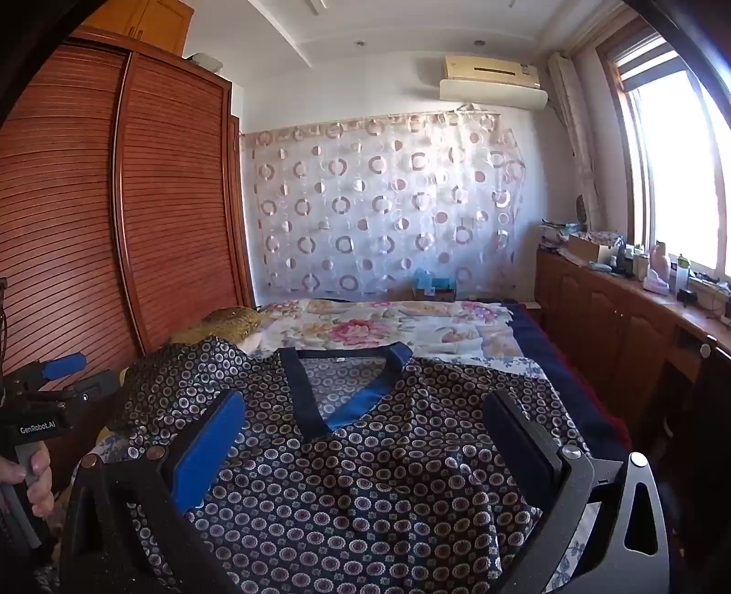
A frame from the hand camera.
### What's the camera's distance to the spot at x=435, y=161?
I'd say 184.5 centimeters.

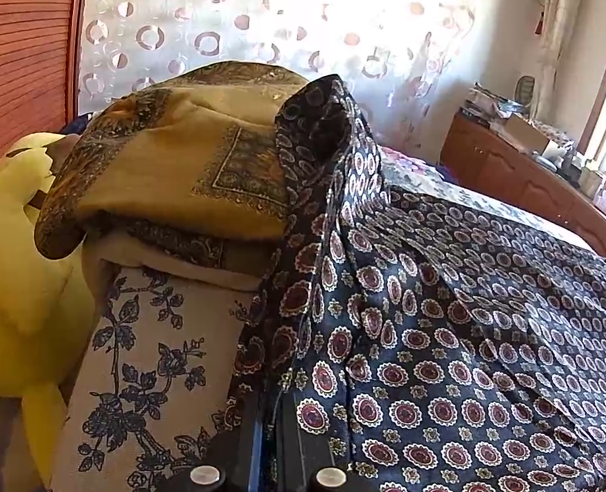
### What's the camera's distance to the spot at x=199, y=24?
I'd say 167.1 centimeters.

